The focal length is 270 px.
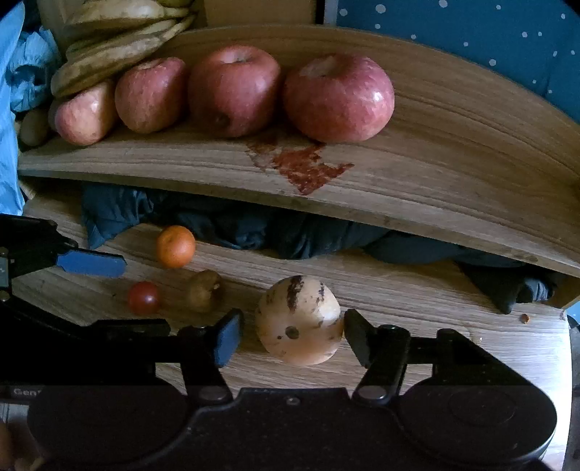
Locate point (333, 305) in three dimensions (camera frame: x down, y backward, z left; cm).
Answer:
(2.8, -13.5, -2.0)

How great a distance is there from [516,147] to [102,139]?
13.96 inches

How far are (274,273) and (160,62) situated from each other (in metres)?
0.181

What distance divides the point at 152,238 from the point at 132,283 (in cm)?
4.2

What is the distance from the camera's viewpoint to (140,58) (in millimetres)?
135

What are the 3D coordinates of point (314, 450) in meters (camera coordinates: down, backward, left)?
(0.036, -0.039, -0.004)

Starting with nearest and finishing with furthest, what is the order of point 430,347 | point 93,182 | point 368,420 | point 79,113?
1. point 368,420
2. point 430,347
3. point 79,113
4. point 93,182

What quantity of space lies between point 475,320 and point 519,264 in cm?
5.5

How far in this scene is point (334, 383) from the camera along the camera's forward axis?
15.0cm

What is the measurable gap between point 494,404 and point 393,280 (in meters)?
0.146

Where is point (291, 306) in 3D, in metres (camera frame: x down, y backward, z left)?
(0.027, -0.131, 0.001)

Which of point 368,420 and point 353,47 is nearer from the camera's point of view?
point 368,420

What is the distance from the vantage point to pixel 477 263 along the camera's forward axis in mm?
170

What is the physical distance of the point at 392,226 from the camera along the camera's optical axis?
142 millimetres

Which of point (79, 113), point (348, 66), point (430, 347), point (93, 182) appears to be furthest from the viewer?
point (93, 182)

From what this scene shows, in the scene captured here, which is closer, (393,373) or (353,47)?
(393,373)

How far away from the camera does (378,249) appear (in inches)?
7.15

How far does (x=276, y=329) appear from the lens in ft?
0.441

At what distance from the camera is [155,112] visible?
6.03 inches

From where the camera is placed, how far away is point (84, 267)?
0.475ft

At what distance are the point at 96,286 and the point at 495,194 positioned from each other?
1.017 feet

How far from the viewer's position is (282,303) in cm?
13.3

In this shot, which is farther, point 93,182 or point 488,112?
point 93,182
